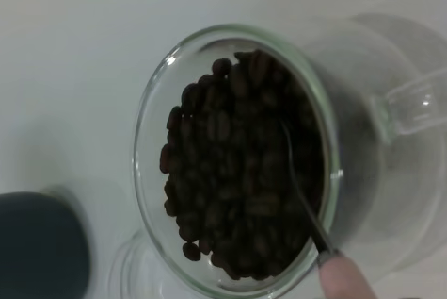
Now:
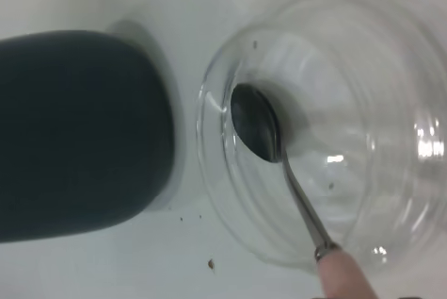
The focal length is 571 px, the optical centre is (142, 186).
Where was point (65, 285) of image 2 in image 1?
out of view
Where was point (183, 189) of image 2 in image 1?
out of view
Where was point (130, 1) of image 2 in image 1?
[65, 175]
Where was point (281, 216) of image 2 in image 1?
out of view
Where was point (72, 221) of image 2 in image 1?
out of view
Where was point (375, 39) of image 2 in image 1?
hidden
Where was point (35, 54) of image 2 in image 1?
[1, 215]
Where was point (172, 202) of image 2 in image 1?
out of view
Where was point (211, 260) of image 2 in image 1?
out of view
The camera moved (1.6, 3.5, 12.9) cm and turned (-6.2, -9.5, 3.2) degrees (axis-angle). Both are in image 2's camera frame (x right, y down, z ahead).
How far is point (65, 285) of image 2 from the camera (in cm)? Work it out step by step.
Same point in image 1: out of view, so can't triangulate
Depth by eye ~ 41.6 cm
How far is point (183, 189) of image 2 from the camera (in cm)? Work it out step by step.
Same point in image 1: out of view, so can't triangulate
Depth by eye ~ 25.9 cm
